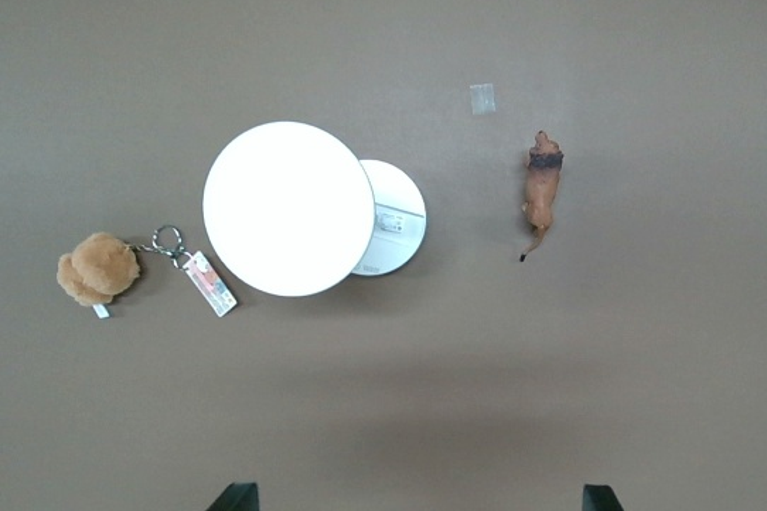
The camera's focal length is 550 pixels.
23 centimeters wide hole, the round disc at (x=286, y=210) pass or not
=> yes
Looking at this photo, what's the depth of the fluffy brown plush keychain at (x=98, y=269)?
=> Looks like 55.8 centimeters.
How far apart, point to point, are the fluffy brown plush keychain at (x=98, y=269) and the round disc at (x=286, y=210)?
=> They're about 31.5 centimeters apart.
